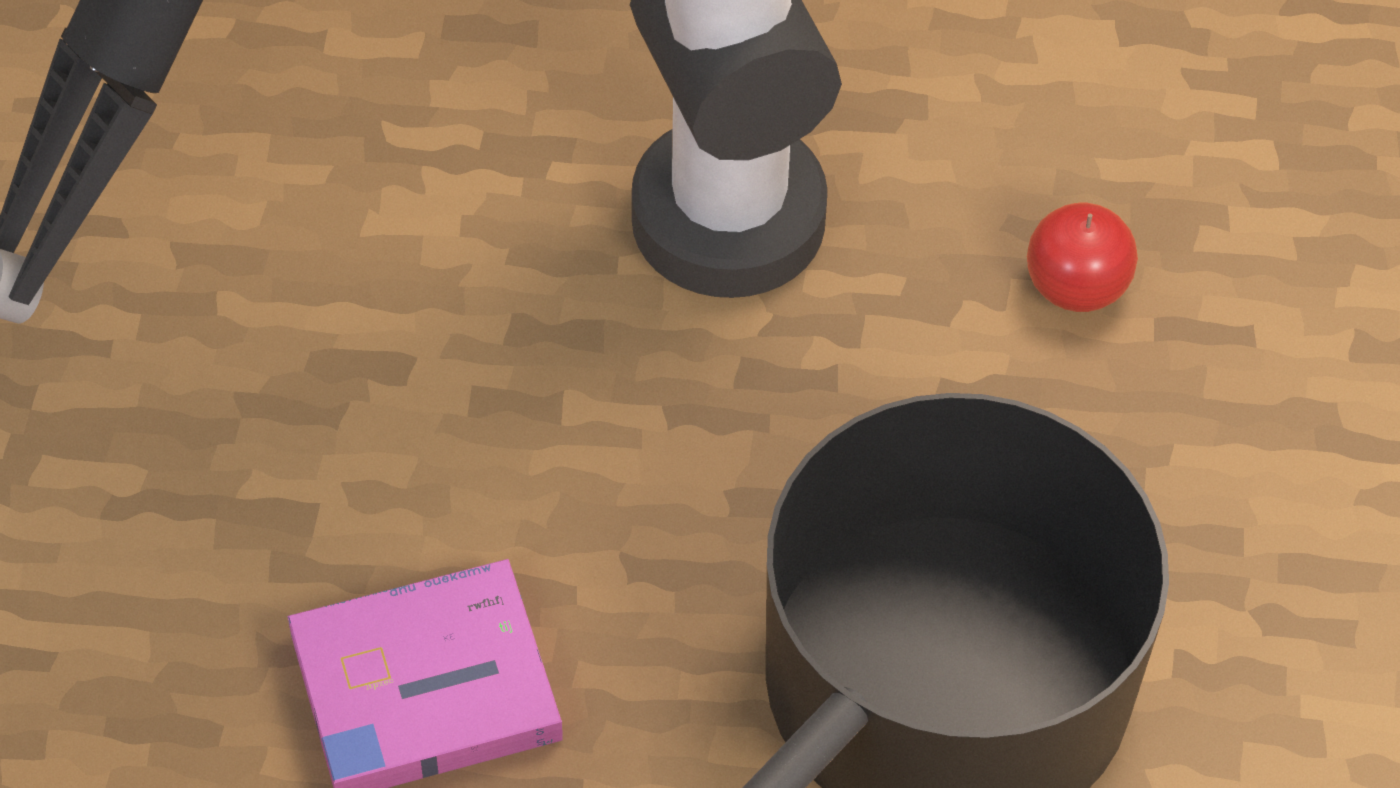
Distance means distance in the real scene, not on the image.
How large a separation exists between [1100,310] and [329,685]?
19.43 inches

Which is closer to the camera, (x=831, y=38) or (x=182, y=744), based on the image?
(x=182, y=744)

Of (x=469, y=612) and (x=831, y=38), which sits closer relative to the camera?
(x=469, y=612)

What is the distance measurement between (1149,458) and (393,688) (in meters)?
0.437

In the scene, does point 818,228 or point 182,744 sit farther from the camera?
point 818,228

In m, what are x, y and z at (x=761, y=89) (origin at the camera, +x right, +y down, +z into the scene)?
(0.032, -0.160, 1.648)

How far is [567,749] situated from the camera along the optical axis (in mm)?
1622

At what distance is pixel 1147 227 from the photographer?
1.820 metres

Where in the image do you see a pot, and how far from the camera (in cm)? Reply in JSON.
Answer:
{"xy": [958, 601], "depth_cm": 167.1}

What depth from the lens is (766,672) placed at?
1.635m

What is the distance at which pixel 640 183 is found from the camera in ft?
5.866

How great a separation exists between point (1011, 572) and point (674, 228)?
277mm

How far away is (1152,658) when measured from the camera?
1.658 meters

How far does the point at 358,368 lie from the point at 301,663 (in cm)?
20.3

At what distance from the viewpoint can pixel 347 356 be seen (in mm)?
1760

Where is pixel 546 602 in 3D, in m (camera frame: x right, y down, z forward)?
(-0.082, 0.111, 1.672)

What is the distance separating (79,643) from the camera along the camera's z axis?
1653 millimetres

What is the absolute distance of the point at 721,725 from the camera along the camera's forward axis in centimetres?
163.1
